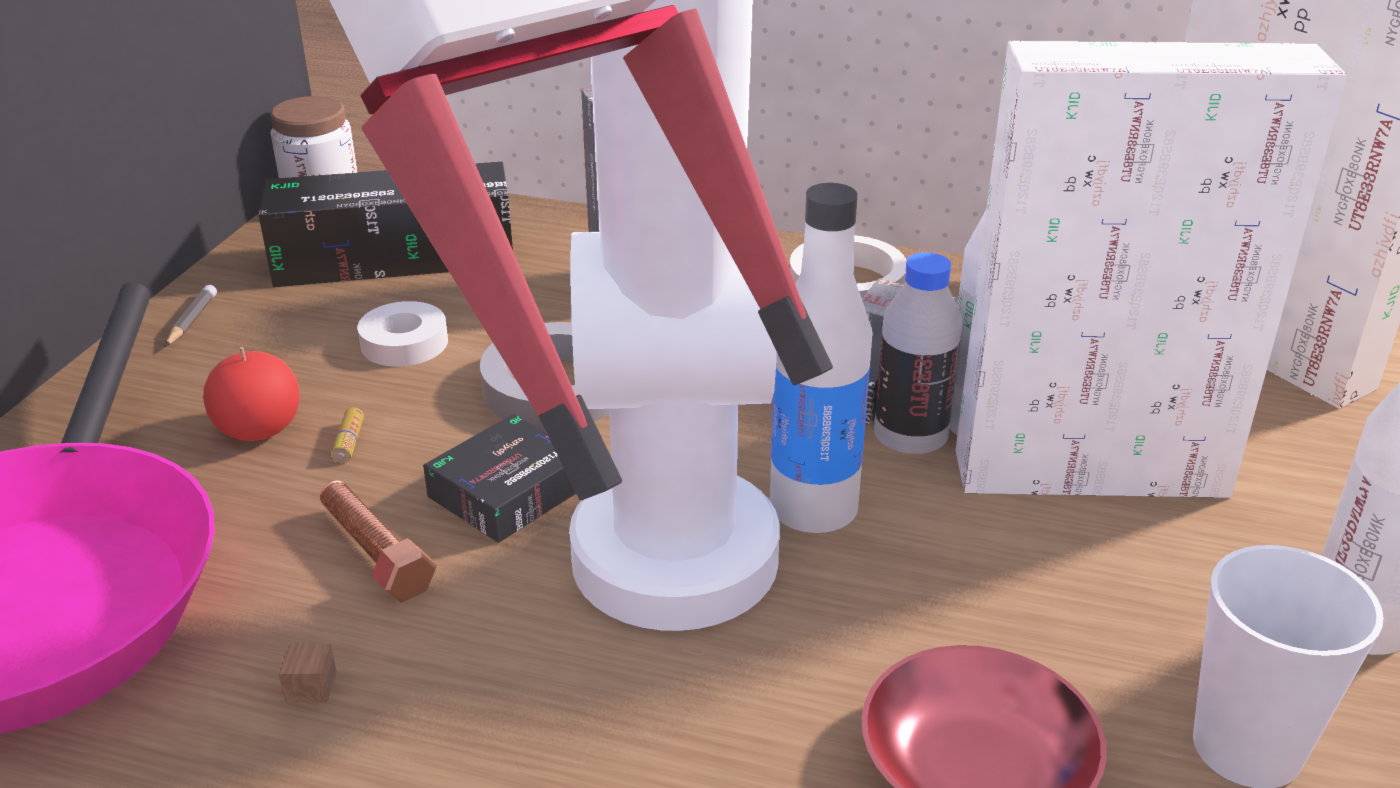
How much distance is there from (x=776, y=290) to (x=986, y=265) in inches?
19.75

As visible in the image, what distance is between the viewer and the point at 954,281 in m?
1.185

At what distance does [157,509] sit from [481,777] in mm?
315

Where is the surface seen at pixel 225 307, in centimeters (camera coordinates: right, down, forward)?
(-39.7, -7.2, 114.9)

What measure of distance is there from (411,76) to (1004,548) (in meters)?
0.639

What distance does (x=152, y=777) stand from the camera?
0.735 metres

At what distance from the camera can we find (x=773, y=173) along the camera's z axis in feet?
5.224

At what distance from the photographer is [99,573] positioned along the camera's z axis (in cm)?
86.5

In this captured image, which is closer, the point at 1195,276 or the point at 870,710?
the point at 870,710

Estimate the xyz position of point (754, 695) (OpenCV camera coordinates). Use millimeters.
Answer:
(31, 172, 784)

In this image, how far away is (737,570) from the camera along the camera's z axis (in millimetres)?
821

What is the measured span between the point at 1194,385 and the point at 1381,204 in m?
0.203

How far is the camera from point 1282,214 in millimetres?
816

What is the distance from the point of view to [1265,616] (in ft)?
2.433

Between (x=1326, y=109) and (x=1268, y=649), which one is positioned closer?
(x=1268, y=649)

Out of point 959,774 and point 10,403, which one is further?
point 10,403

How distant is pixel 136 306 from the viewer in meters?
1.017
